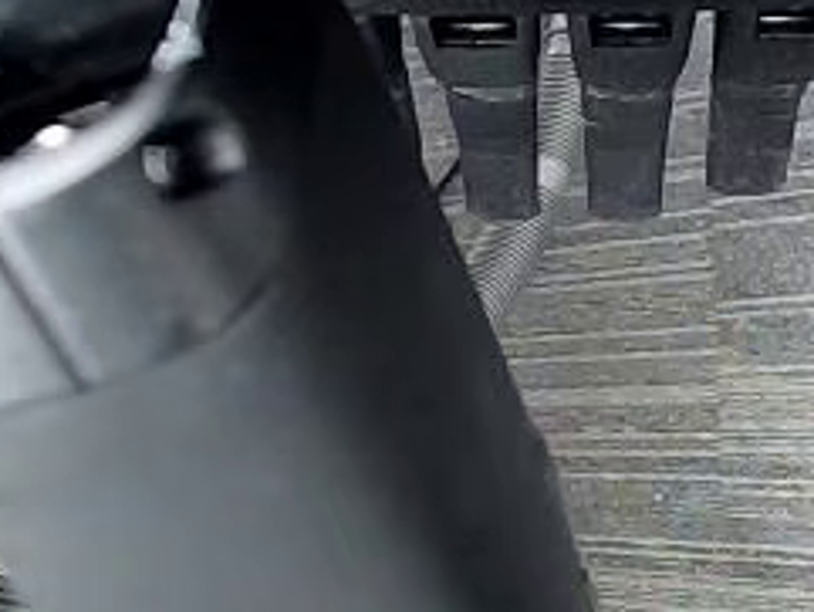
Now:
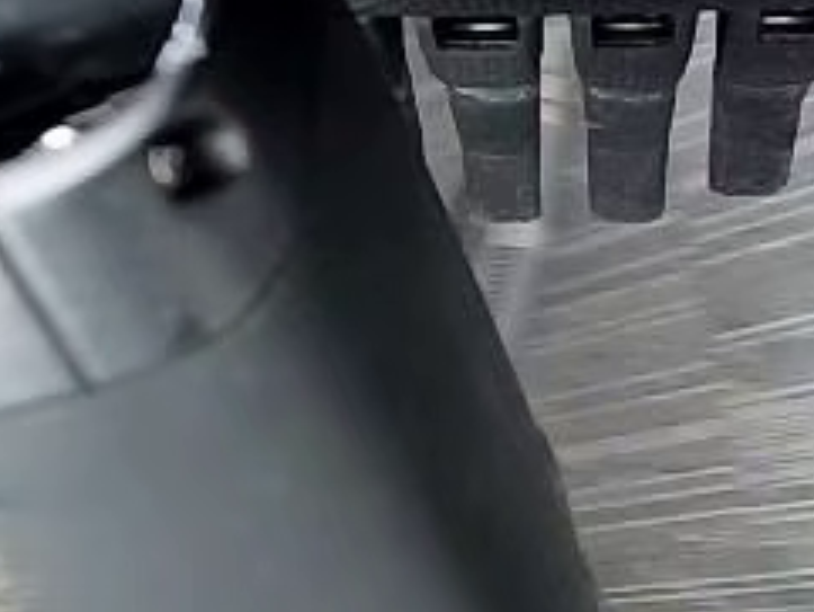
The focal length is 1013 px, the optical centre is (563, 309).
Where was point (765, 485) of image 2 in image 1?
[743, 457]
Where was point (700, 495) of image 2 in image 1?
[678, 458]
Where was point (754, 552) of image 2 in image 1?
[724, 521]
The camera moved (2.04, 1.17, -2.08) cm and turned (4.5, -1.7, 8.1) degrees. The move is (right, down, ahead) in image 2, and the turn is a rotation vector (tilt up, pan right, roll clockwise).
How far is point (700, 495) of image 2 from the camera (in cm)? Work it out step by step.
In image 1: (678, 458)
Lens distortion: small
Corrected for the turn = (678, 458) rotated by (-4.5, 1.7, -8.1) degrees = (736, 521)
Shift in x = 736 - 700 = 36 px
Pixels from centre = 736 - 563 = 173 px
Depth = (focal length * move right - pixels from centre * move ahead) / shift = (1013 * 2.04 - 173 * (-2.08)) / 36 = (2066.52 - (-359.84)) / 36 = 2426.36 / 36 = 67.4 cm
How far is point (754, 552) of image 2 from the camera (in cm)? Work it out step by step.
In image 1: (724, 521)
Lens distortion: small
Corrected for the turn = (724, 521) rotated by (-4.5, 1.7, -8.1) degrees = (793, 579)
Shift in x = 793 - 754 = 39 px
Pixels from centre = 793 - 563 = 230 px
Depth = (focal length * move right - pixels from centre * move ahead) / shift = (1013 * 2.04 - 230 * (-2.08)) / 39 = (2066.52 - (-478.4)) / 39 = 2544.92 / 39 = 65.3 cm
